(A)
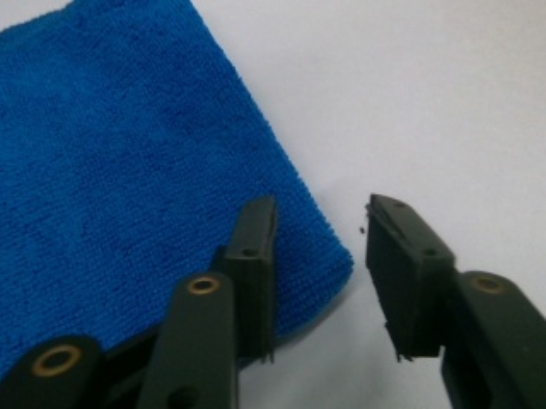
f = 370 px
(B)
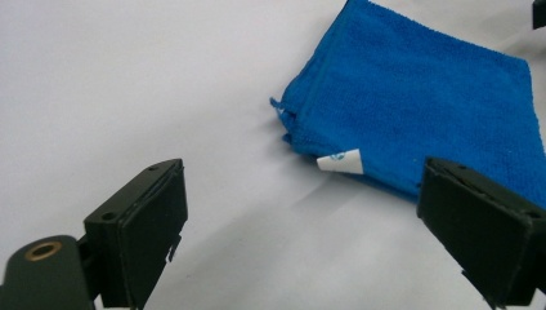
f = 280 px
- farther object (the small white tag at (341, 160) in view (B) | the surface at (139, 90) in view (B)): The surface at (139, 90) in view (B).
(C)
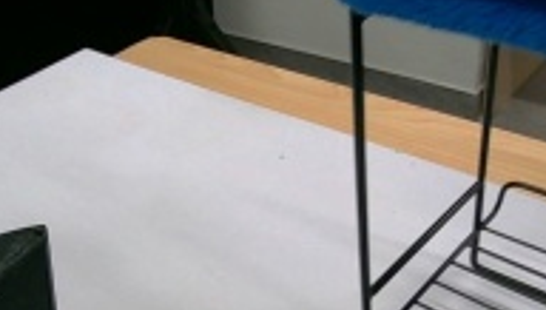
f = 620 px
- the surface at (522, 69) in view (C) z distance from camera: 1.75 m.
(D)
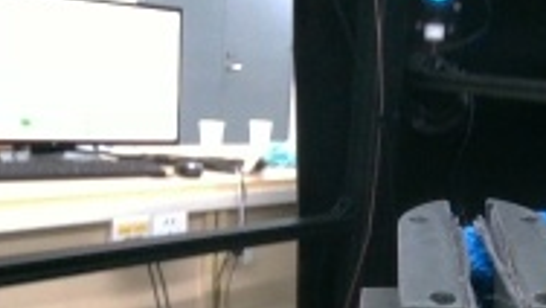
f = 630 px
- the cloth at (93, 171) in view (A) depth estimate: 0.12 m.
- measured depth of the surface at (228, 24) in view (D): 4.90 m.
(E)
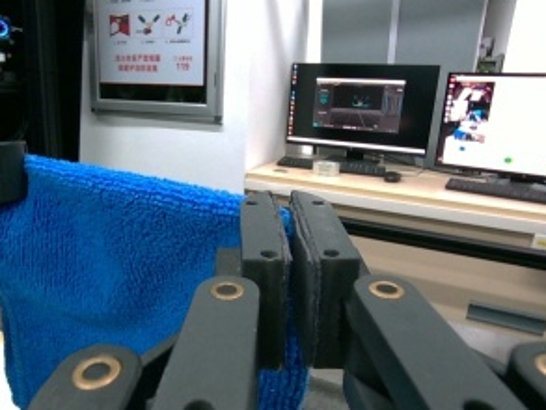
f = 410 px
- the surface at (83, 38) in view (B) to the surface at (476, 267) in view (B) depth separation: 0.13 m.
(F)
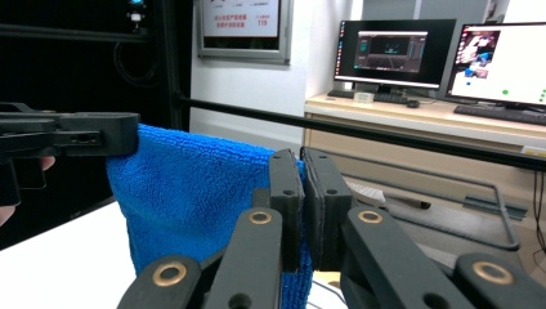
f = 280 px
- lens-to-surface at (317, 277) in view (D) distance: 1.44 m.
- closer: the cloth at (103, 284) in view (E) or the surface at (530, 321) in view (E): The cloth at (103, 284) in view (E).
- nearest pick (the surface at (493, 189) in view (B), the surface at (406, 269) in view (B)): The surface at (493, 189) in view (B).
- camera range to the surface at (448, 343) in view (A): 0.07 m.
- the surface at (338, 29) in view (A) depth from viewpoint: 0.18 m.
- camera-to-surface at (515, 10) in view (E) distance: 2.94 m.
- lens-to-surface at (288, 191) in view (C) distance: 0.45 m.
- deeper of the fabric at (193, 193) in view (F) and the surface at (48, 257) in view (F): The surface at (48, 257) in view (F).
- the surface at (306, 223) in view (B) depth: 0.15 m.
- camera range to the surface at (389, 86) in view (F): 1.74 m.
